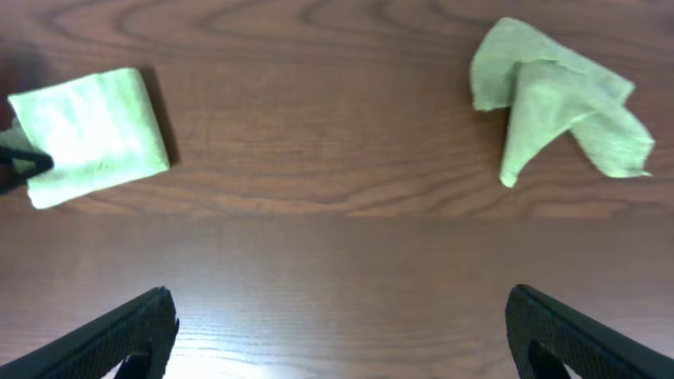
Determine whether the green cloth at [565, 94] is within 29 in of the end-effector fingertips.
yes
